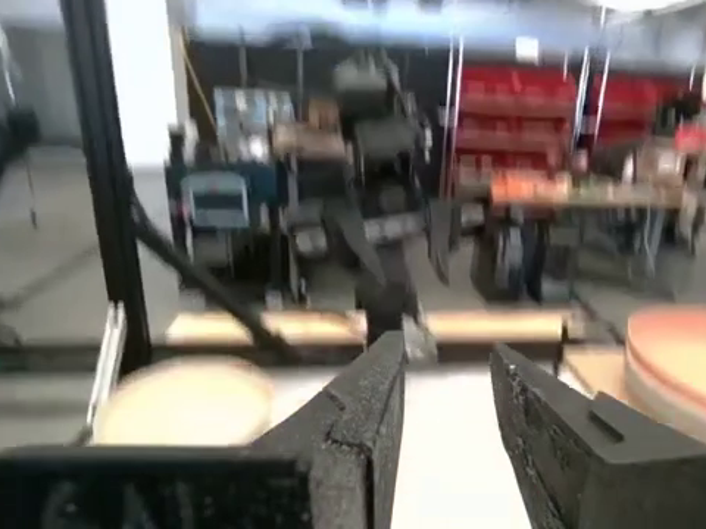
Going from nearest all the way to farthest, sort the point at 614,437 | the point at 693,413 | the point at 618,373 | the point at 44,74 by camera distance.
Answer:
1. the point at 614,437
2. the point at 693,413
3. the point at 618,373
4. the point at 44,74

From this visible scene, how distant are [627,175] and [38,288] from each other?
156.50 inches

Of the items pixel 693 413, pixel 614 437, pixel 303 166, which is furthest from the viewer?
pixel 303 166

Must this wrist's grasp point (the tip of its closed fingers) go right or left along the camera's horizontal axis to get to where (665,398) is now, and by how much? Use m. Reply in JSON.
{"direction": "right", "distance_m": 0.225}

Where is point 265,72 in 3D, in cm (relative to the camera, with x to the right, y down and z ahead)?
(-73.0, -162.9, 411.6)

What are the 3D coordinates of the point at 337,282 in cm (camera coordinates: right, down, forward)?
(-9.5, 12.5, 324.7)

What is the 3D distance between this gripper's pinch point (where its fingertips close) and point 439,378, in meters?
0.602

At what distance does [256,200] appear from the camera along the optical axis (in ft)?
9.117

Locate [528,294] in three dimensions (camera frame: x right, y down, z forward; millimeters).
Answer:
(1139, 195, 2981)

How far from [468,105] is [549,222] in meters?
1.551

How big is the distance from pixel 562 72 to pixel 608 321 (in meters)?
2.318

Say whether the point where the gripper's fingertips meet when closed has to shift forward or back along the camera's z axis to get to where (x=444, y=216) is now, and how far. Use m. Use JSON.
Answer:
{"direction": "forward", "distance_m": 0.301}

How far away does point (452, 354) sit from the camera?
2.383 ft

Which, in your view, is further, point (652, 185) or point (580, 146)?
point (580, 146)

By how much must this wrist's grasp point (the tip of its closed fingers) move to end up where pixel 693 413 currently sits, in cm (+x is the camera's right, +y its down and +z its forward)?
(23.2, 9.1, 22.0)

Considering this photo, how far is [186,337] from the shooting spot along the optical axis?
30.47 inches

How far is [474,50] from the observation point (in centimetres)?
392.4

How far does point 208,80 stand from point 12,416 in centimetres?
403.0

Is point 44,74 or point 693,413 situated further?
point 44,74

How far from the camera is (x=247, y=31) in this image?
13.638ft

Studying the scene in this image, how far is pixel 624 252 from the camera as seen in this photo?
11.760 ft

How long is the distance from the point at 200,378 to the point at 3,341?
32.6 centimetres

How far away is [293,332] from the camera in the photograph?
2.626ft

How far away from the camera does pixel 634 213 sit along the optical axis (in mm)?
3492

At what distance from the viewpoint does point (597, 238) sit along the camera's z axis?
3.641 meters

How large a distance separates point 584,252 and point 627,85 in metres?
1.465
